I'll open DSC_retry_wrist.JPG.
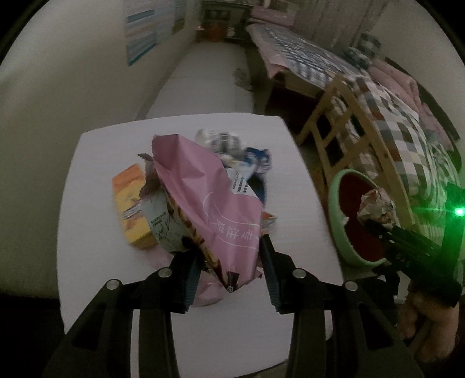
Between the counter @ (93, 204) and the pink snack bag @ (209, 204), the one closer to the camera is the pink snack bag.
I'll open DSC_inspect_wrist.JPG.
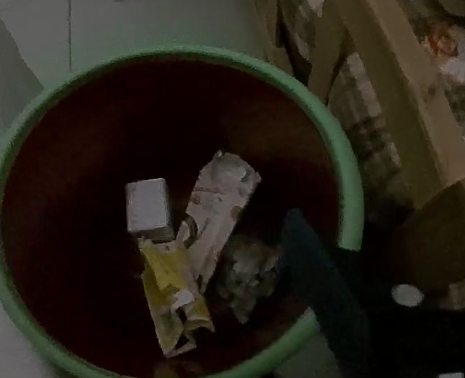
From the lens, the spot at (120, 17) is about 35.4 inches away.
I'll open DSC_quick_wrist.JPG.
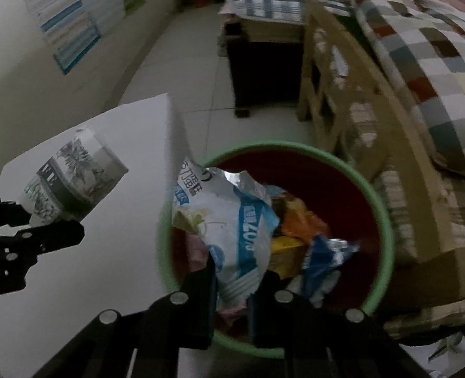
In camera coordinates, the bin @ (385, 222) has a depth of 7.8 inches.
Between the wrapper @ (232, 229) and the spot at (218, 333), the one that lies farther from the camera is the spot at (218, 333).
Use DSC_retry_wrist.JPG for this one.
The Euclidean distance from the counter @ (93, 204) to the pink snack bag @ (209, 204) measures 11.6 inches.
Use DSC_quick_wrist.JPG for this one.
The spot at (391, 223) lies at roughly 10.1 inches from the camera.
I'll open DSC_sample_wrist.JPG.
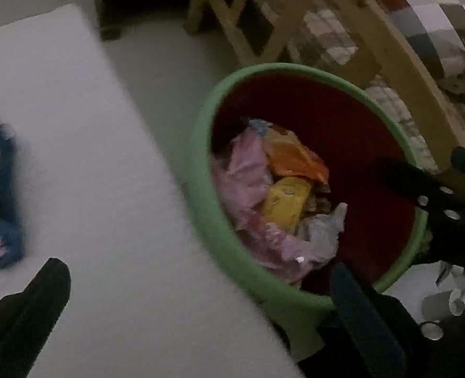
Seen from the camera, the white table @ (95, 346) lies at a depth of 8.0 inches.
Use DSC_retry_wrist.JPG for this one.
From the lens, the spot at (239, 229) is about 4.2 inches away.
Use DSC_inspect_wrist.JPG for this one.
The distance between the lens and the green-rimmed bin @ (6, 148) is 10.3 inches.
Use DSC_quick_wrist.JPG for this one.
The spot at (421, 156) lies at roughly 7.4 inches from the camera.
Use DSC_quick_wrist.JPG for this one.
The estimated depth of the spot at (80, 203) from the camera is 5.1 inches.
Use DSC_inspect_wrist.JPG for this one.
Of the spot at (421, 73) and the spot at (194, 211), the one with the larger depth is the spot at (194, 211).
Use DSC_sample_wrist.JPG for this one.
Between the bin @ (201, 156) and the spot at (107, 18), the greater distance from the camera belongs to the spot at (107, 18).
